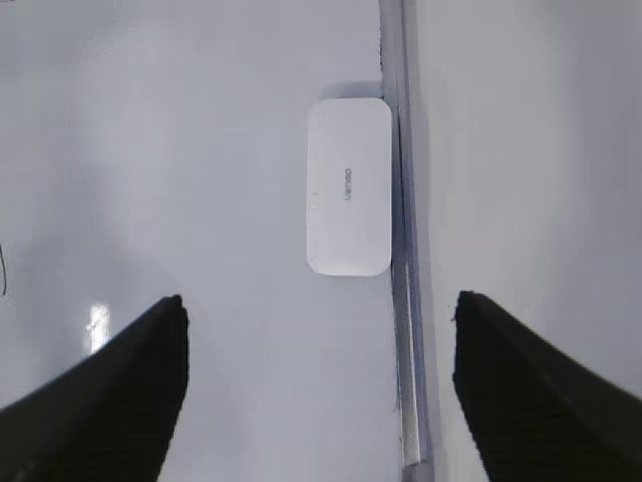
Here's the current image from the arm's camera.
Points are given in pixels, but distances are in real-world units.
Find the distance between point 319,96 and point 119,343. Roughly is fine. Tell me briefly.
My estimate is 32 cm.

Which is closest to the camera between point 450,440 and point 119,343? Tell me briefly.
Point 119,343, by the look of it.

What is the depth value of point 29,358? Roughly is fine. Tell me briefly.
Approximately 41 cm.

i need the depth for point 131,227
Roughly is fine. Tell me briefly.
41 cm, roughly.

Give me the range from the camera to point 421,161. Roughly is fine. Tell me briefly.
38 cm, roughly.

How far is point 483,40 from where the picture was taken? Roughly is fine. Tell me briefly.
Roughly 38 cm.

Taking 20 cm as the threshold, is point 319,96 beyond it from the camera?
Yes.

